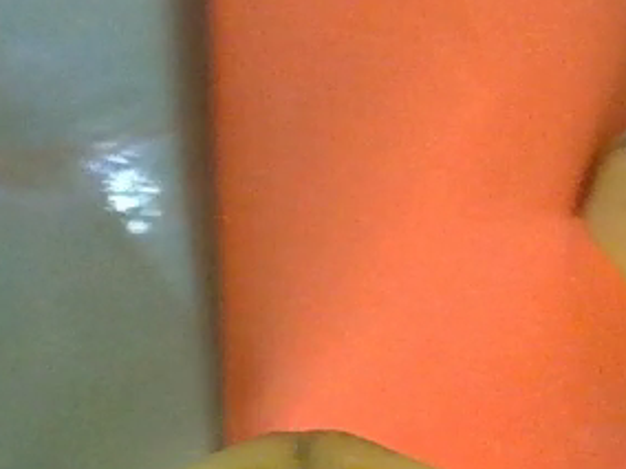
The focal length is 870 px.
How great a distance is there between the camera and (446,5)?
0.094m

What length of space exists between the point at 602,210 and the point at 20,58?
9.6cm

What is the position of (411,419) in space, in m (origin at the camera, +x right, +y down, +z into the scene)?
(0.014, 0.026, 0.126)

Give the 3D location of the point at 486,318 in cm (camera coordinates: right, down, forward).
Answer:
(2.5, 1.2, 12.9)

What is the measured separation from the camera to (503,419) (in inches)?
5.75

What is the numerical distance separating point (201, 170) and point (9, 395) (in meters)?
0.026

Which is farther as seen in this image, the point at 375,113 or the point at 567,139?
the point at 567,139

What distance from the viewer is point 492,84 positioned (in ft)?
0.349

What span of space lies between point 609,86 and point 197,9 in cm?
7.7

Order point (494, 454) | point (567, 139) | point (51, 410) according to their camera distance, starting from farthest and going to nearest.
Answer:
point (494, 454) > point (567, 139) > point (51, 410)

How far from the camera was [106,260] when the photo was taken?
7.8 cm

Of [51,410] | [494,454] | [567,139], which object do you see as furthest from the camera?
[494,454]

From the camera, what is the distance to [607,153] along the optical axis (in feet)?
0.439

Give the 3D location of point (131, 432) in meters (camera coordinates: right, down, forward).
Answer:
(-0.018, 0.020, 0.089)

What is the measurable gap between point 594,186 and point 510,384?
0.114ft

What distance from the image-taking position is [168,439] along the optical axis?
93mm

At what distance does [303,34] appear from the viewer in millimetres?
82

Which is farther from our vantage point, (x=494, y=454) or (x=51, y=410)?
(x=494, y=454)

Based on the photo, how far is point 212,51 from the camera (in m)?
0.076

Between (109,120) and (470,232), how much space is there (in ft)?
0.196

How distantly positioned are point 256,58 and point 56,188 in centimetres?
2.2

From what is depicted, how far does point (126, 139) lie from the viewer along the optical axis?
0.241 ft
